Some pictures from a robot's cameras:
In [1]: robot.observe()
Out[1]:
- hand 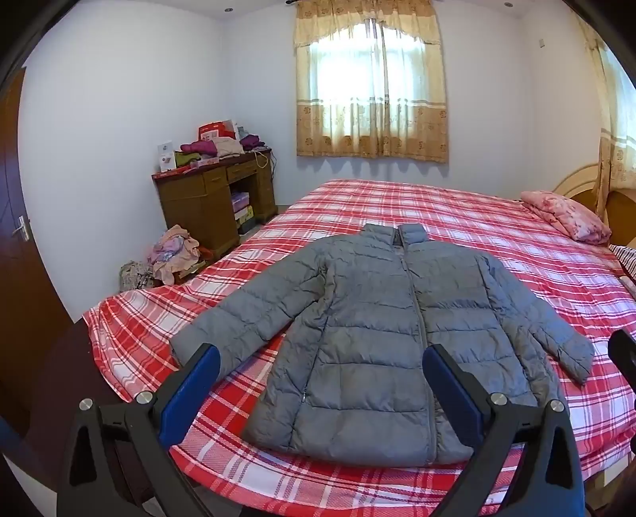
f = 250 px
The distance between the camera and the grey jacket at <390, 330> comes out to 0.40 m.
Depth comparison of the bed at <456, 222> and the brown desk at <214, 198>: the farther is the brown desk.
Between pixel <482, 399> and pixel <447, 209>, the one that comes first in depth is pixel <482, 399>.
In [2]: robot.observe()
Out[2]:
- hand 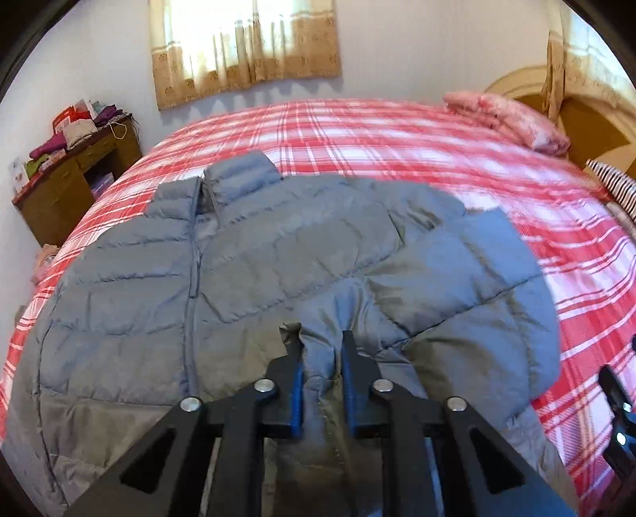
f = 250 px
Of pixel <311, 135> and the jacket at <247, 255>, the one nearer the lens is the jacket at <247, 255>.
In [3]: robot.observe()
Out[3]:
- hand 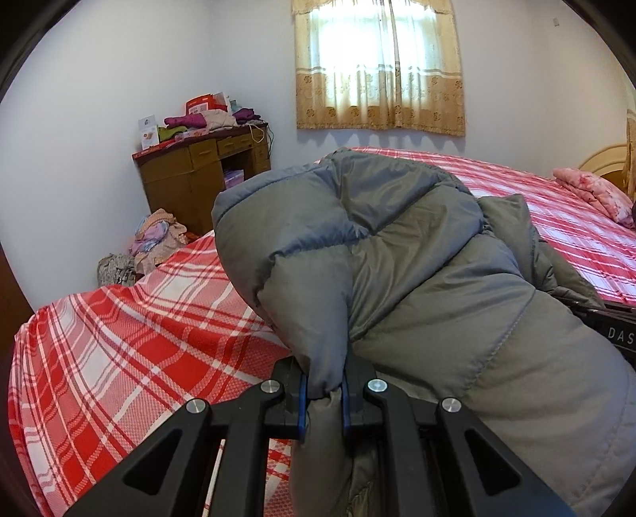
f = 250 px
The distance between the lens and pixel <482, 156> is 1.63 m.
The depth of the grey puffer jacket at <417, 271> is 0.12 m.
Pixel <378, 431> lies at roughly 0.07 m from the camera.
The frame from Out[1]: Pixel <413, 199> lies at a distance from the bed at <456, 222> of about 0.32 m.
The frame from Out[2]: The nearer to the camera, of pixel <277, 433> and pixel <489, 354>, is pixel <277, 433>.
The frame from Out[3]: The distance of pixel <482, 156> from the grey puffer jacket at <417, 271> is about 2.29 m.
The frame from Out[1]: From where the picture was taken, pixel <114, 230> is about 1.32 m away.
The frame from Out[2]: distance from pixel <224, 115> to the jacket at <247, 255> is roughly 1.09 m
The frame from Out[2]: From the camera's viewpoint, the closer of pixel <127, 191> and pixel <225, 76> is pixel <127, 191>.
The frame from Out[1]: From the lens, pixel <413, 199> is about 1.14 m away.
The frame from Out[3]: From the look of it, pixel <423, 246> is 0.13 m from the camera.
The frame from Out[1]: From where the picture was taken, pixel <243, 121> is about 2.23 m away.
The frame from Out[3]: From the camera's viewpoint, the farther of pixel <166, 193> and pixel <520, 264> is pixel <166, 193>.
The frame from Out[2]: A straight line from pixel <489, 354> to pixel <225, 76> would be 2.08 m long.
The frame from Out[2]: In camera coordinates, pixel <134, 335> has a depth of 0.16 m.
